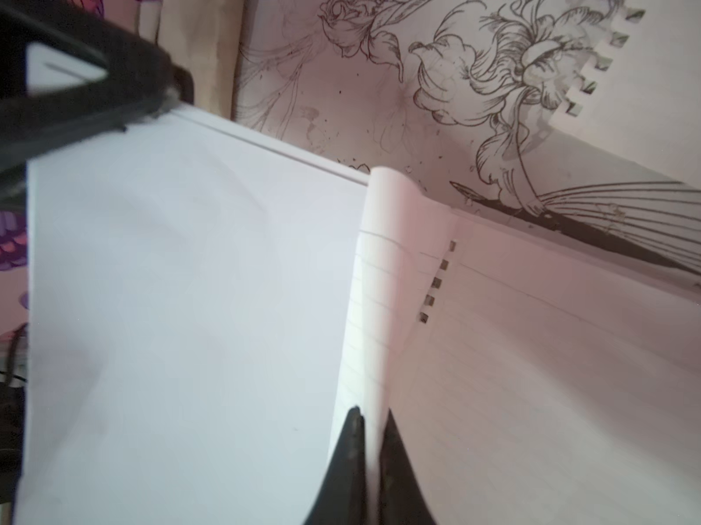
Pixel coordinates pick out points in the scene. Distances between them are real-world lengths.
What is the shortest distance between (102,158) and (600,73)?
0.655 feet

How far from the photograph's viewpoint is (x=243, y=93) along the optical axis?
0.828ft

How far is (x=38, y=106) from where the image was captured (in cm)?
8.1

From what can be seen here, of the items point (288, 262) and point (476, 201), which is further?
point (476, 201)

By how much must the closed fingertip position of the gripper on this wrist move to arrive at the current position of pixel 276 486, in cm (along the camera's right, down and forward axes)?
(-4.1, 4.9, 4.8)

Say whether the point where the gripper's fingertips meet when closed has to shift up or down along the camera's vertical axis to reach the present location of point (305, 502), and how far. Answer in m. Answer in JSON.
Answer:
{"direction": "down", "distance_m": 0.050}

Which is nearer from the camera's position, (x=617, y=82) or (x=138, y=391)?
(x=617, y=82)

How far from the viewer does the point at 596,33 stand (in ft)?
0.396

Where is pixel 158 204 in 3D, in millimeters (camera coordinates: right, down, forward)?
(-70, -20, 113)

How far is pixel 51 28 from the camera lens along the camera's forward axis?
79mm

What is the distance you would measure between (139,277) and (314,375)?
81 millimetres

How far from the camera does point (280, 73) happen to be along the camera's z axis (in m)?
0.229

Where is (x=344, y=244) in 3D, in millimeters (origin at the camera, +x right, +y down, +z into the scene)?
(-2, -7, 119)

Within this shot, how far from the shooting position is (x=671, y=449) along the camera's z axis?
0.100 metres

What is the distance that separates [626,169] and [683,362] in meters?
0.072

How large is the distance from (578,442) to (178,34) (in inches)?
15.51

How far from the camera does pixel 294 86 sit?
0.724ft

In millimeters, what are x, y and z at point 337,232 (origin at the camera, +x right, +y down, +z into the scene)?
(-5, -11, 118)

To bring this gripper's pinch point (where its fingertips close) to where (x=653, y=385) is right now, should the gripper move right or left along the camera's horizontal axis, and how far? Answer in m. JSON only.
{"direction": "right", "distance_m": 0.107}

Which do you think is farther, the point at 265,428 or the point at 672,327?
the point at 265,428

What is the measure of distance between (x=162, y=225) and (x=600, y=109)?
0.185 meters

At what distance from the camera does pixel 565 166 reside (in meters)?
0.126

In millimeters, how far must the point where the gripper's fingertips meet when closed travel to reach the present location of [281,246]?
71

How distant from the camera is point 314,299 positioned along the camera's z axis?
12.5 cm

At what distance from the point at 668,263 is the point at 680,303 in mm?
14
